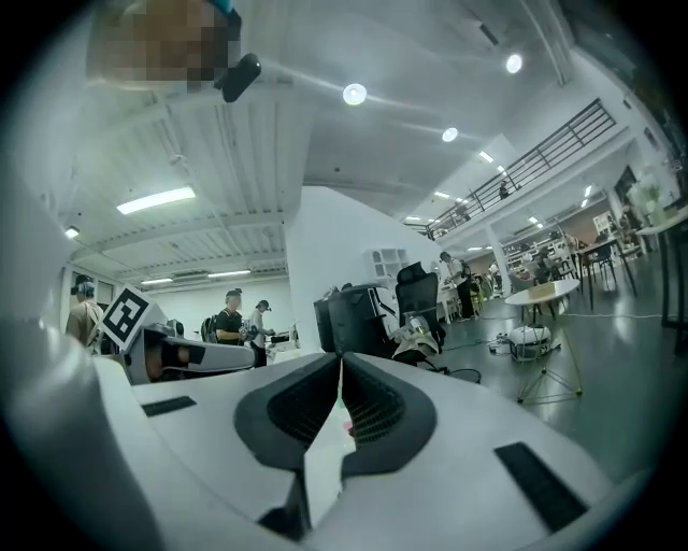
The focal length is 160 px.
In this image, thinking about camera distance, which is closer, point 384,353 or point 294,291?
point 384,353

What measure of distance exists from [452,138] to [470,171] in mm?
1643

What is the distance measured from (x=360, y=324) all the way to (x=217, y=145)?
239.1cm

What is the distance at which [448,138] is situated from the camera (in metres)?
3.617

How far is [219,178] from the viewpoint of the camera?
62.66 inches

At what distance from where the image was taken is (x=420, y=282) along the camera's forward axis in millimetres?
1476

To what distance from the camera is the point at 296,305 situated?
2007 mm

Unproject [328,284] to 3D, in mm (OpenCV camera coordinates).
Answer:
(-230, 235, 2672)

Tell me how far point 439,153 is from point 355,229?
15.397 ft

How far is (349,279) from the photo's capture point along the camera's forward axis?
2903 millimetres

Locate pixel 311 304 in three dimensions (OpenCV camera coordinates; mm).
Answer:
(-389, 421, 1986)

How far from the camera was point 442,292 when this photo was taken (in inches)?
131.72

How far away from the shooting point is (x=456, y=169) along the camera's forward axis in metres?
4.773

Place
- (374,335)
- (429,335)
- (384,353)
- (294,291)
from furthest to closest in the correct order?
1. (294,291)
2. (374,335)
3. (384,353)
4. (429,335)

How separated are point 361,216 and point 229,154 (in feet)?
9.377

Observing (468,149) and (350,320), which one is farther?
(468,149)

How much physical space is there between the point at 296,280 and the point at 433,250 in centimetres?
379.8

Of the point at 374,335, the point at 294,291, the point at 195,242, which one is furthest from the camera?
the point at 195,242

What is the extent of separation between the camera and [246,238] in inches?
124.14

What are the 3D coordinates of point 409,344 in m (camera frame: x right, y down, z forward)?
(0.500, 0.557, 1.098)

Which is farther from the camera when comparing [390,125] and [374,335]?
[390,125]

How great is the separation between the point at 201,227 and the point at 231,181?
1121 mm

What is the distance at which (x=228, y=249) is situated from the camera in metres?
3.341
